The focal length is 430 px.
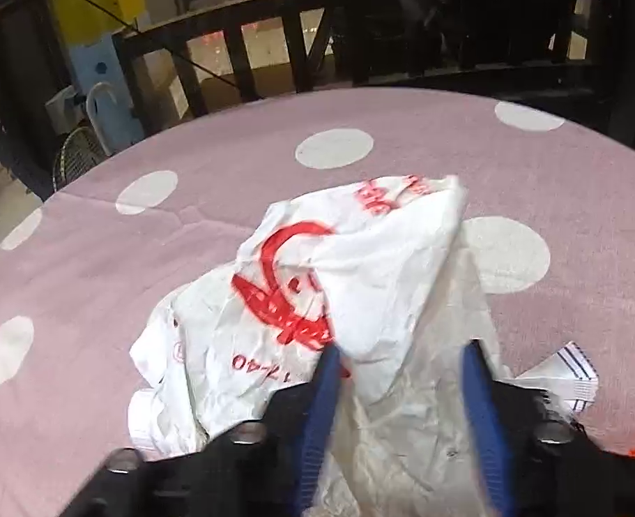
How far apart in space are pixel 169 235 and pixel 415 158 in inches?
8.20

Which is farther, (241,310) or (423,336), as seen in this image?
(241,310)

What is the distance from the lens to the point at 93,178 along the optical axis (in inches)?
17.44

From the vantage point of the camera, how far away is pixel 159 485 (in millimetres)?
74

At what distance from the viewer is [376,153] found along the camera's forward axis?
35.3 centimetres

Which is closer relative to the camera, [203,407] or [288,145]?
[203,407]

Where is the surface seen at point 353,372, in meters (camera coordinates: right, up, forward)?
(0.009, -0.032, 0.116)

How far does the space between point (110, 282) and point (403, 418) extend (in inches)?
10.59

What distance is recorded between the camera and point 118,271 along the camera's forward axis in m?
0.313

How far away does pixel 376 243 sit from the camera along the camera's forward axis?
0.408 feet

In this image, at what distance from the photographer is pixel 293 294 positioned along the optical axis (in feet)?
0.442

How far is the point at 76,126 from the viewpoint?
0.837m

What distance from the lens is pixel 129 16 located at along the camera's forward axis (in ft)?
3.100

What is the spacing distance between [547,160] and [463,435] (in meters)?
0.276

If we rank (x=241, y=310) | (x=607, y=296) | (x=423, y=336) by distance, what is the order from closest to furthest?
(x=423, y=336) → (x=241, y=310) → (x=607, y=296)

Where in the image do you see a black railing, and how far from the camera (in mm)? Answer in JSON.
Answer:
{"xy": [333, 28], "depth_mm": 897}

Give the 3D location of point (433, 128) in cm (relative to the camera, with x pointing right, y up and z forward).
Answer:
(10.4, 11.9, 36.8)

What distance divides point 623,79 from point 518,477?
3.797 ft
